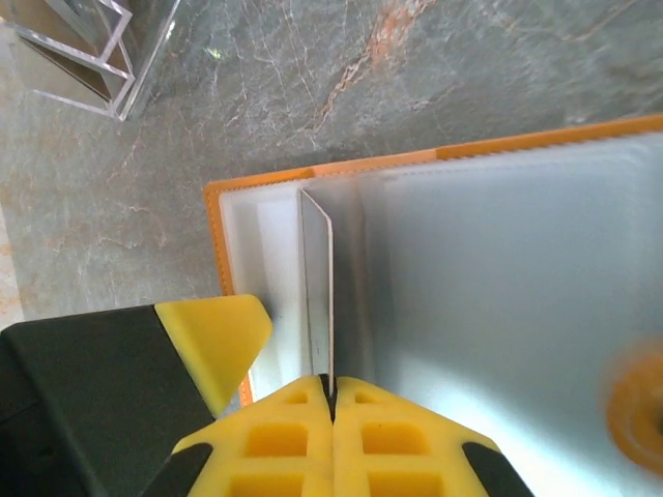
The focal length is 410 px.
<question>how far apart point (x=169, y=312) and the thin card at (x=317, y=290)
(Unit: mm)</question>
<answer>Straight line: 44 millimeters.</answer>
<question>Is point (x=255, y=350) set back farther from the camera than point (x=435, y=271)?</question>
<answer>yes</answer>
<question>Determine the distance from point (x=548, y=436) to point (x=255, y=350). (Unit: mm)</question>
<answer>Estimated: 84 millimeters.</answer>
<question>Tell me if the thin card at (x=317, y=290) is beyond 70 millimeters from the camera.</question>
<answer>yes</answer>
